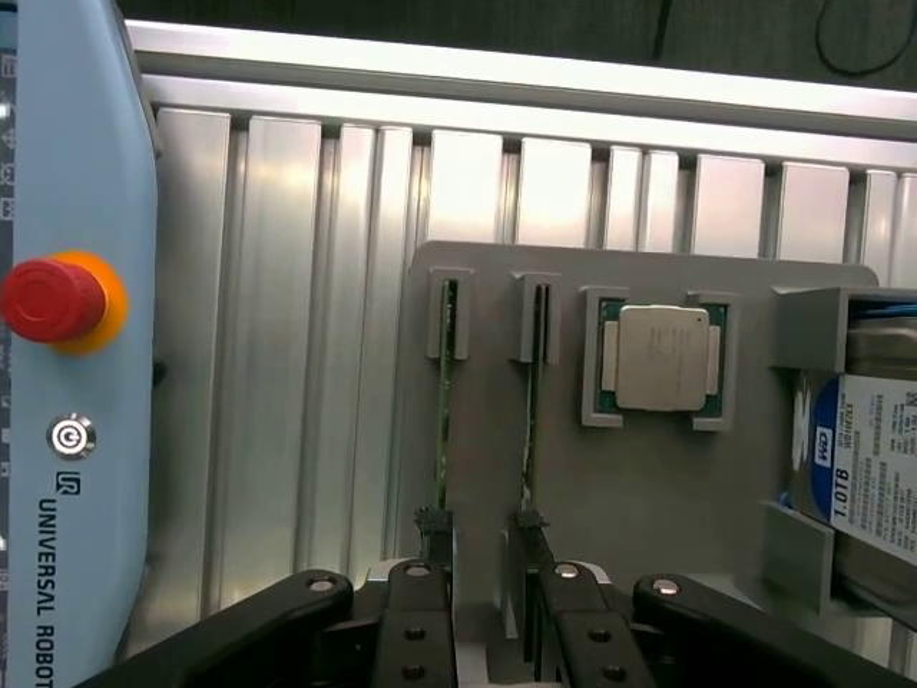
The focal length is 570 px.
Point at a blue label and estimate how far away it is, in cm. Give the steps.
Position in the image: (826, 404)
Edges: (818, 507), (826, 384)
Apparent size = sqrt((826 - 818)^2 + (507 - 384)^2) = 123 px
True size ≈ 4.9 cm
Distance = focal length * true size / apparent size = 570 * 4.9 / 123 = 22.7 cm
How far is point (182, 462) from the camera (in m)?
0.247
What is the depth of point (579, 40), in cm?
109.9
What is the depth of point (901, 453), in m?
0.186
